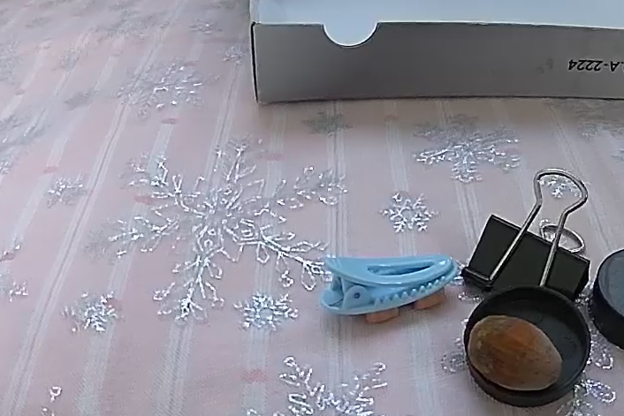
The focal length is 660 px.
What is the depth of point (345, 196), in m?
0.222
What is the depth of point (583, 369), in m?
0.168
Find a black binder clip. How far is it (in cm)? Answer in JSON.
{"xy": [508, 255], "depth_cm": 18.8}
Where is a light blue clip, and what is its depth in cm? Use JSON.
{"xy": [361, 283], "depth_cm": 17.7}
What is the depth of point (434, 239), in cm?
20.7
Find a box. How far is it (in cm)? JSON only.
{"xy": [425, 0], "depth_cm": 34.6}
